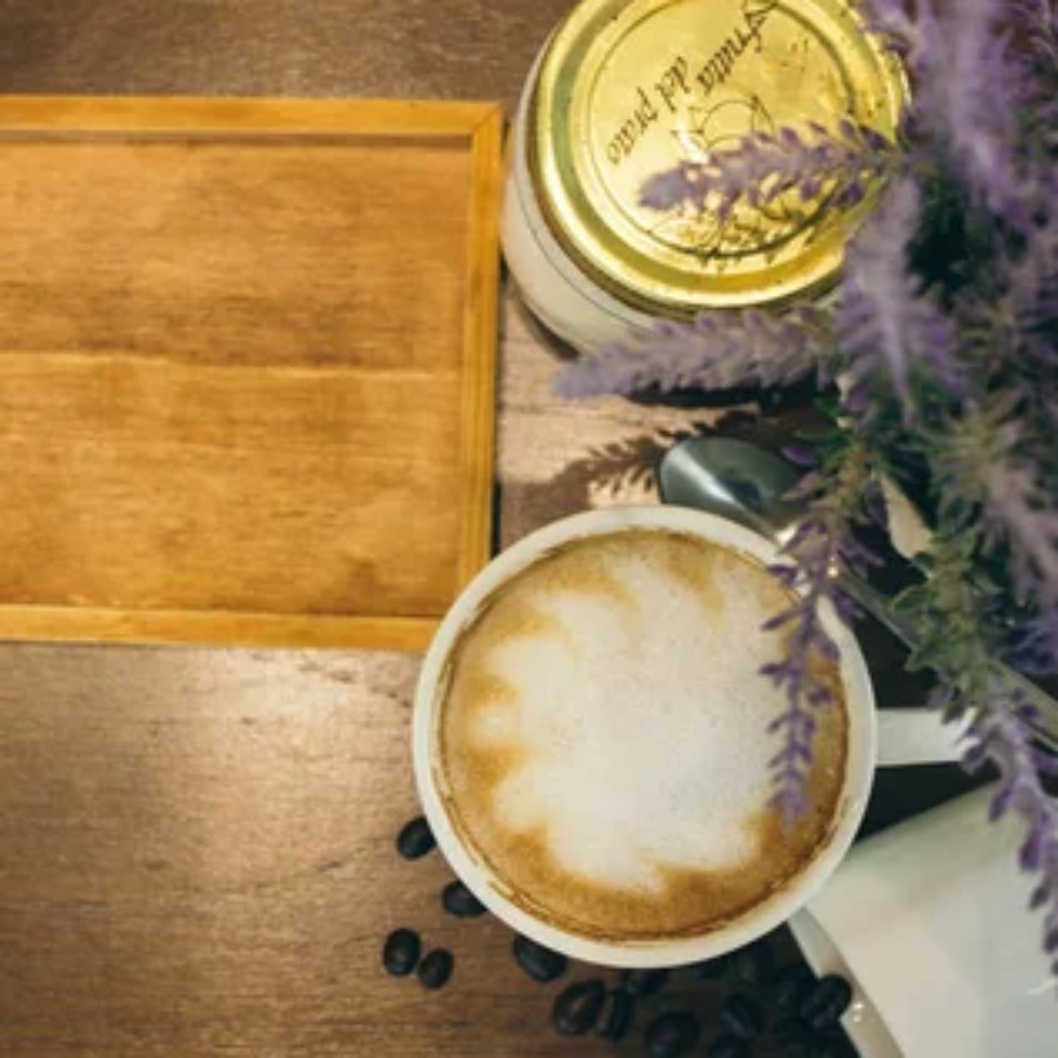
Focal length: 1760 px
From the camera, how far is the wooden tray at pixel [48, 368]? 41.2 cm
Please compute the straight-line distance between the metal spoon at pixel [772, 518] and the glass jar at pixel [672, 115]. 9.8 cm
What depth does the camera see the coffee cup at pixel [615, 789] at? 35.2 cm
Tell me the distance from the camera to the metal spoon. 39.1 cm
